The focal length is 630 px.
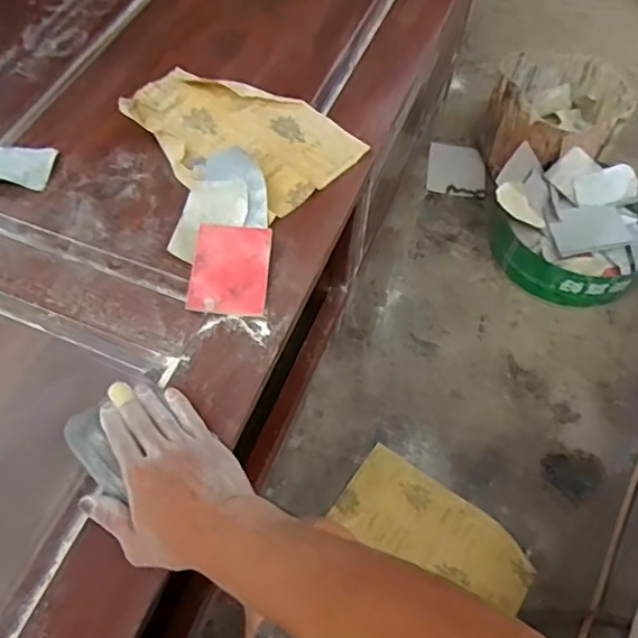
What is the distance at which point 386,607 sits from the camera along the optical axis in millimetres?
310

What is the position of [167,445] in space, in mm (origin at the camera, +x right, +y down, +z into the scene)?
(-118, 98, 485)

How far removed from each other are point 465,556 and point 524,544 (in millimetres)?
83

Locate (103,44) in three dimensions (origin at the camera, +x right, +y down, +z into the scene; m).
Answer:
(-0.276, -0.352, 0.791)

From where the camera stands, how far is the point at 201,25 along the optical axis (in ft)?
2.669

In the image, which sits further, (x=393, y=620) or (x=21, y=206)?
(x=21, y=206)

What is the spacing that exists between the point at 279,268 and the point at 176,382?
0.155 meters

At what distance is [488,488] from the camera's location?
93.4cm

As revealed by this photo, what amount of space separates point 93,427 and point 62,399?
0.171ft

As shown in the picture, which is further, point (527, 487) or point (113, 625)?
point (527, 487)

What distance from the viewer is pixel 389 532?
899 mm

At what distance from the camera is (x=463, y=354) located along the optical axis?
41.51 inches

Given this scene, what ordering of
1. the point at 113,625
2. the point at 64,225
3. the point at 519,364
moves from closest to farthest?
1. the point at 113,625
2. the point at 64,225
3. the point at 519,364

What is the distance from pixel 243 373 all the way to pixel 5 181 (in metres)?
0.335

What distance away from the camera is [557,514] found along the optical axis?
0.921m

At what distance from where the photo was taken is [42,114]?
75.2 cm

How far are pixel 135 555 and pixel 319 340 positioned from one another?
51.5 centimetres

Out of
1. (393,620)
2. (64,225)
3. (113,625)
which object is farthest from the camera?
(64,225)

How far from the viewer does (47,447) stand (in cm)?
52.0

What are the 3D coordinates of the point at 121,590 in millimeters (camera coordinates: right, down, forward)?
(-149, 204, 468)

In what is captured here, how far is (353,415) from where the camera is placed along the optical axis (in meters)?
0.996

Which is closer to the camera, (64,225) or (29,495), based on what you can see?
(29,495)

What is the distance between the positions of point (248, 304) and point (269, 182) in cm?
15.5
